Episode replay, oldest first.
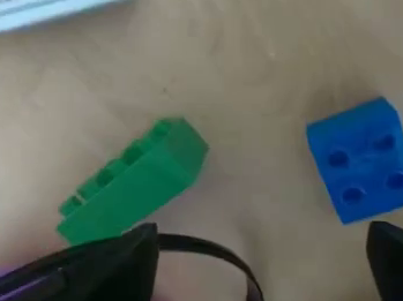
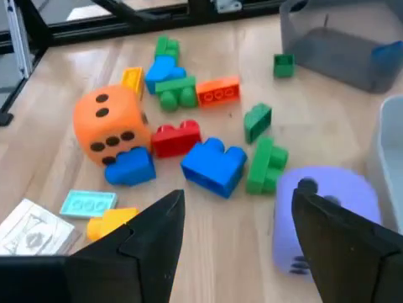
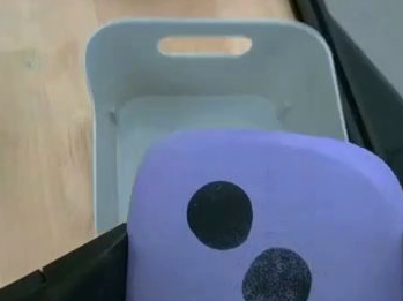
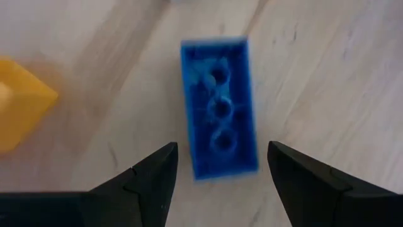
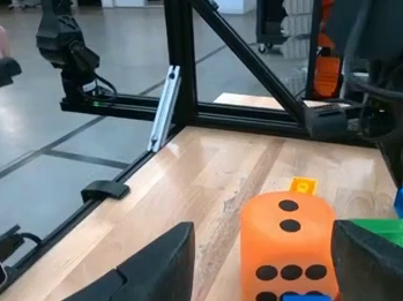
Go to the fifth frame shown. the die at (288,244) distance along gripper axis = 14.8 cm
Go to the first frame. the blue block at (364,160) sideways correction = 4.1 cm right
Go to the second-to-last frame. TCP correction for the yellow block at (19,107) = 8.9 cm left; 2.8 cm up
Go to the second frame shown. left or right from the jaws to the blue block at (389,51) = right
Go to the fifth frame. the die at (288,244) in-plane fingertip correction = 3.6 cm right; 9.5 cm down
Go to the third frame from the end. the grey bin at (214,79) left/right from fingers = 1.9 cm left
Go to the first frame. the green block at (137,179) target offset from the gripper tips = 4.4 cm left; 0.3 cm up; 3.7 cm forward
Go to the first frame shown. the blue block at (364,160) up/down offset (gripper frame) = 1.1 cm up
